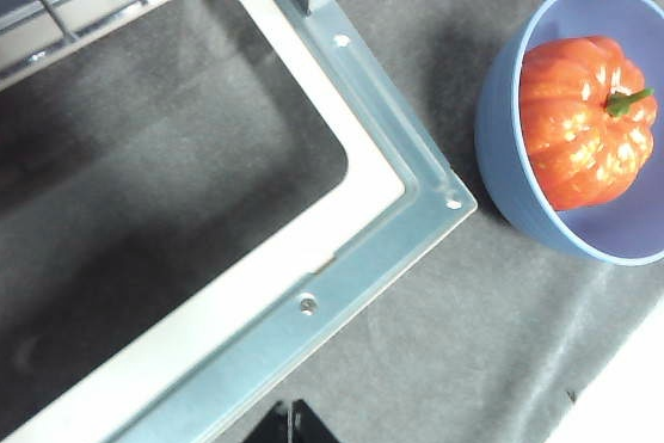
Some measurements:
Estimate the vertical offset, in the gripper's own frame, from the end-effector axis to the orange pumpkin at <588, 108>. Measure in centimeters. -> 6.1 centimeters up
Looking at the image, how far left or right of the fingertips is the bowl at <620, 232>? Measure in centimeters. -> 17.4 centimeters to the right
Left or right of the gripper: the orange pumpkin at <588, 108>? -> right
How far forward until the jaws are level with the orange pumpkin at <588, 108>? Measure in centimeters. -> 14.4 centimeters
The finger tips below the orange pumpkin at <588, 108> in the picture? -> yes
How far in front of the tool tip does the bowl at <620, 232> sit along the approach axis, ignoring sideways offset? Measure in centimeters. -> 16.5 centimeters
